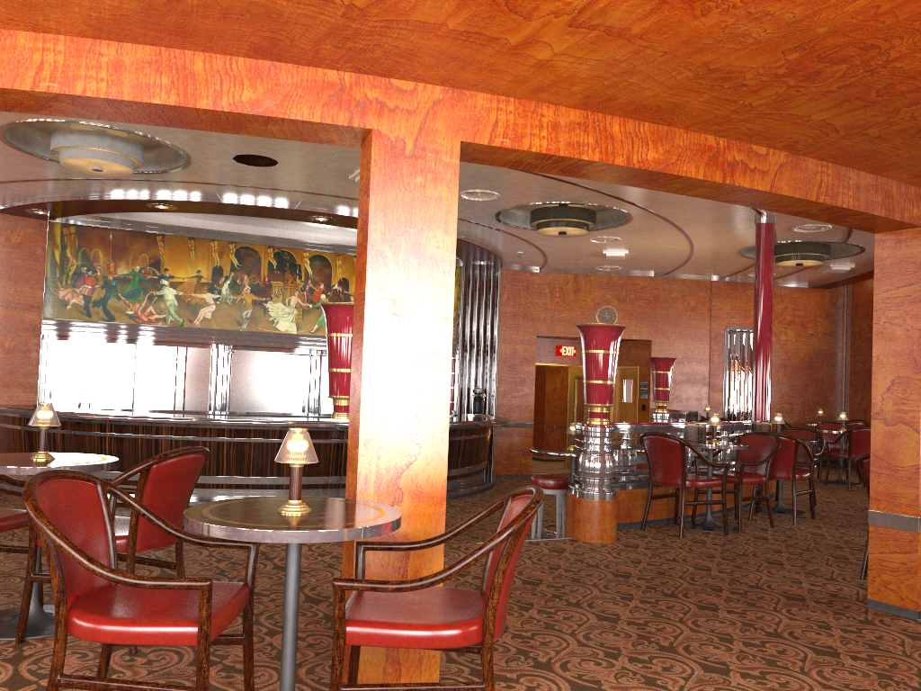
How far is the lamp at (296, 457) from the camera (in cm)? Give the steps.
Edges: (296, 427), (296, 516)
Actual span ≈ 26.8 cm
Span in pixels = 516 − 427 = 89 px
Focal length ≈ 800 px
Distance = focal length × actual span ÷ span in pixels = 800 × 26.8 ÷ 89 = 240.9 cm
